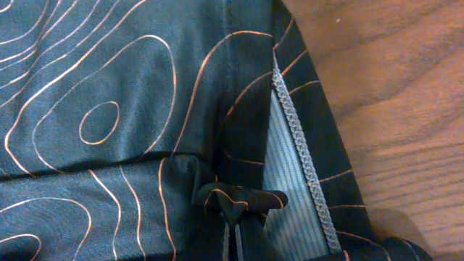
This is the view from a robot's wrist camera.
### As viewed from the wrist camera, by how much is the black garment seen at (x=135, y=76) above or below the gripper's line?
4.8 cm up

